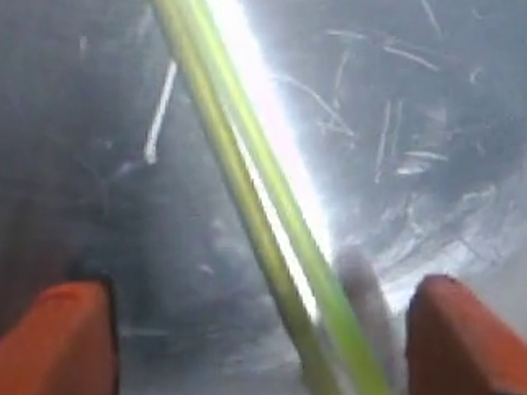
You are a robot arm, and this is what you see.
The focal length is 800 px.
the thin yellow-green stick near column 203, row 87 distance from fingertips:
0.041m
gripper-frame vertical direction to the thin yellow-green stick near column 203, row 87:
up
